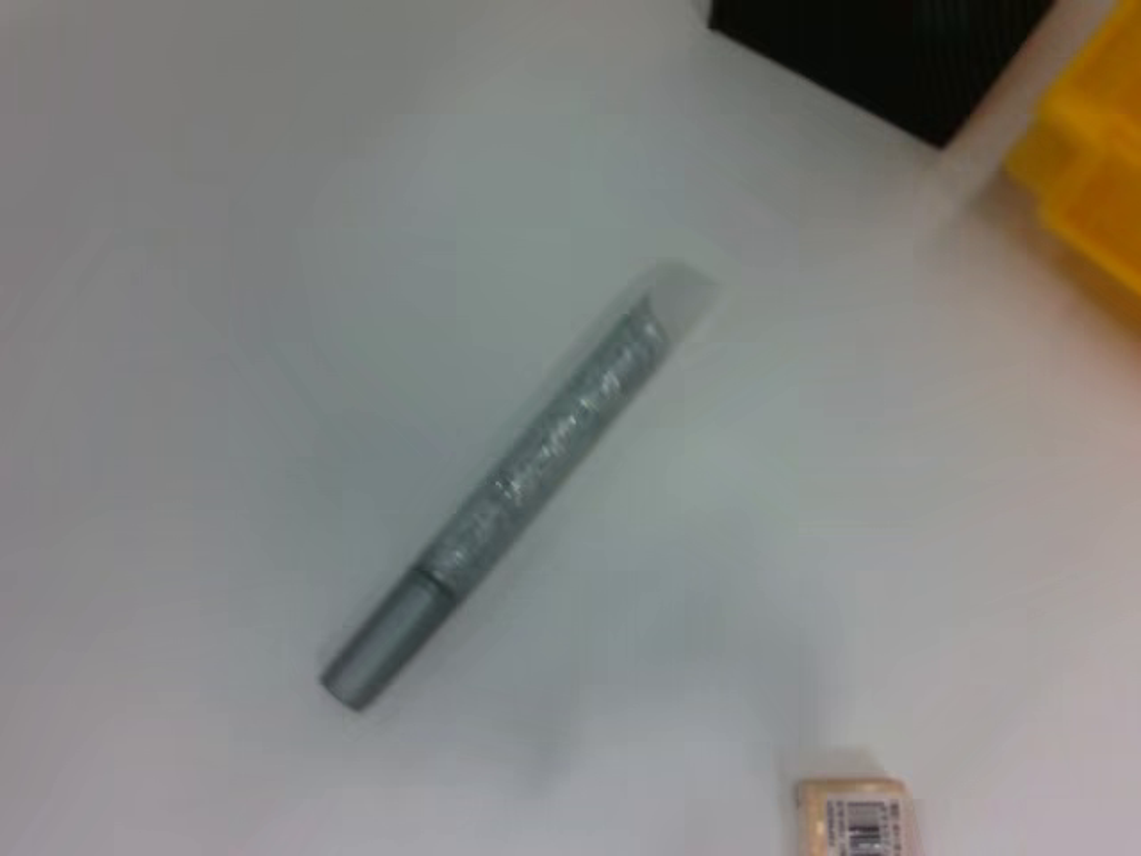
Seen from the camera, the eraser lies at a depth of 23 cm.
Measured along its longest side, the grey stick is about 13 cm.
Measured in 3D, the distance from the grey stick at x=519, y=484 to the eraser at x=856, y=826 is 10 cm.
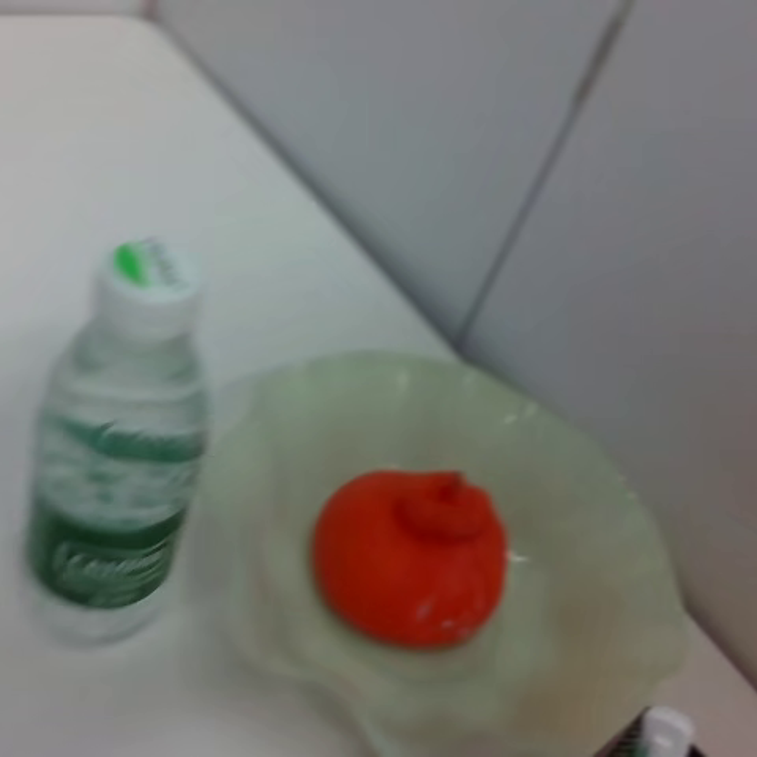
Seen from the camera, the bottle lies at a depth of 32 cm.
Measured in 3D, the distance from the orange at x=410, y=559 to the bottle at x=114, y=443 is 15 cm.
